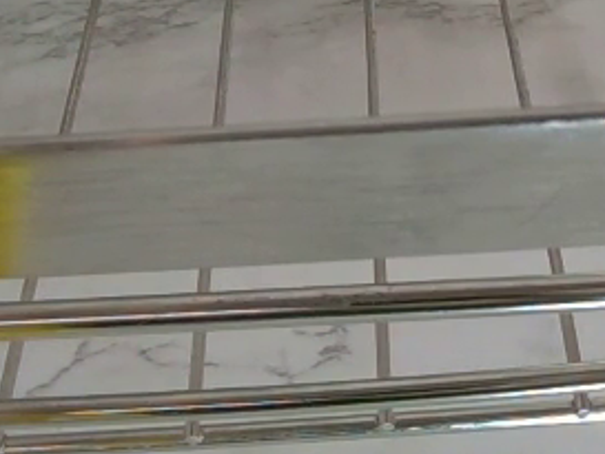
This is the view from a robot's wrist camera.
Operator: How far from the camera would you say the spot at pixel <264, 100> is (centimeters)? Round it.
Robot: 21
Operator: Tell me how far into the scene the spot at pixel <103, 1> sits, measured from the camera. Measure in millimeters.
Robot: 234
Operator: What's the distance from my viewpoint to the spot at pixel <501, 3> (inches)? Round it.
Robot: 9
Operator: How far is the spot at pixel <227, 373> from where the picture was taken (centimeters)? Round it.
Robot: 17
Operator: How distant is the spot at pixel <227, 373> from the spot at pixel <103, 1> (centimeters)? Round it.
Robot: 12
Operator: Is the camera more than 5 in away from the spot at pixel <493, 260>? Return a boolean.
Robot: True
